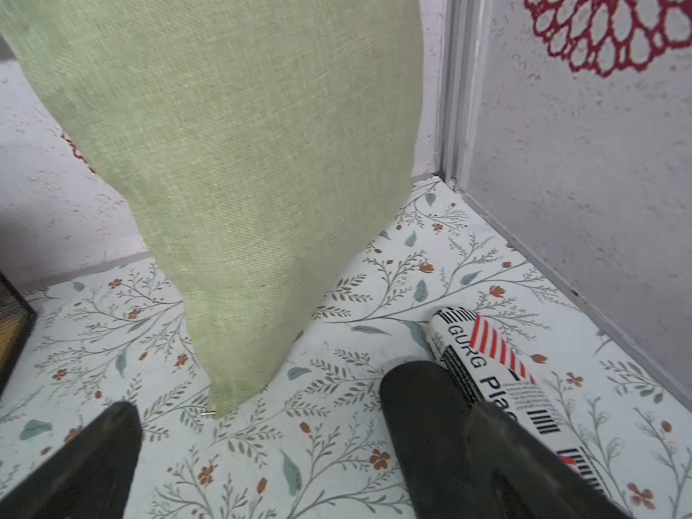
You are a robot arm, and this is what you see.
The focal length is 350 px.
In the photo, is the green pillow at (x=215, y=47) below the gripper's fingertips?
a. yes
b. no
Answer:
b. no
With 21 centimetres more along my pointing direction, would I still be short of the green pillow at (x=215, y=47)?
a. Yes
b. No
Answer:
b. No
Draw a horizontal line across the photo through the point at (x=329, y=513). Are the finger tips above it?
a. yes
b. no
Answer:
a. yes
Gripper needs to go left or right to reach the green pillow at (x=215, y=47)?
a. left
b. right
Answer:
a. left
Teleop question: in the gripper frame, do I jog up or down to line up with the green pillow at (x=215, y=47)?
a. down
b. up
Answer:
b. up
